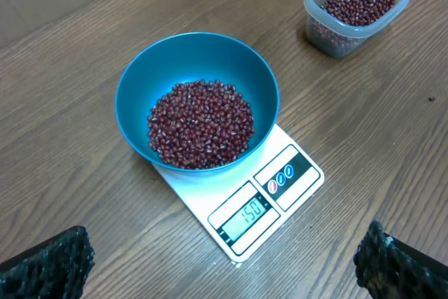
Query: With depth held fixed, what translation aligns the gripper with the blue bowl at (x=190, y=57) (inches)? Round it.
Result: left by 2 inches / up by 1 inch
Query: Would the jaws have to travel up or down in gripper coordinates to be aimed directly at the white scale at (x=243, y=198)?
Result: down
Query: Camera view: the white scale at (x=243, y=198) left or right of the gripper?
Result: right
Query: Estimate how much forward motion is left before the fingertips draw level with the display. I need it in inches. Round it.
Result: 7 inches
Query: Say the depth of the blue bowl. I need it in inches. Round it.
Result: 14 inches
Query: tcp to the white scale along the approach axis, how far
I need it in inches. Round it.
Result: 8 inches
